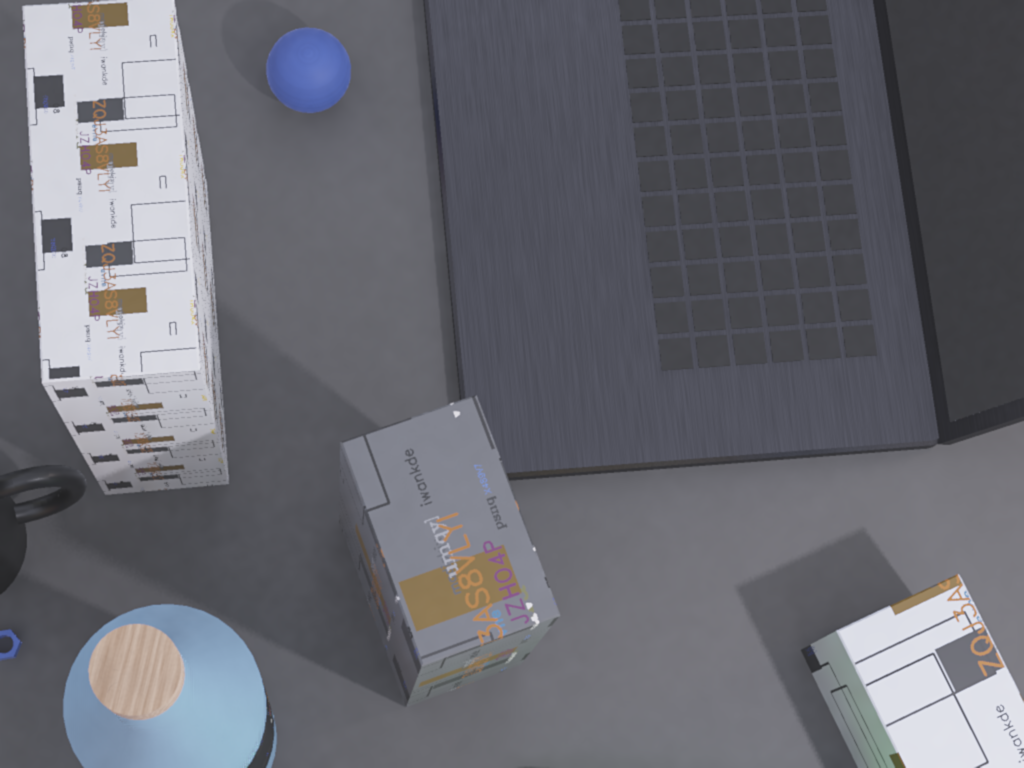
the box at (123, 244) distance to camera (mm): 771
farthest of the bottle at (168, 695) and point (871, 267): point (871, 267)
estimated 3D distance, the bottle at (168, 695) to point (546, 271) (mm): 408
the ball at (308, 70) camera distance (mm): 987
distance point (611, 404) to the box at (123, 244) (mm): 302
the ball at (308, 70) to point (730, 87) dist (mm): 221
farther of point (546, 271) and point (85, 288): point (546, 271)
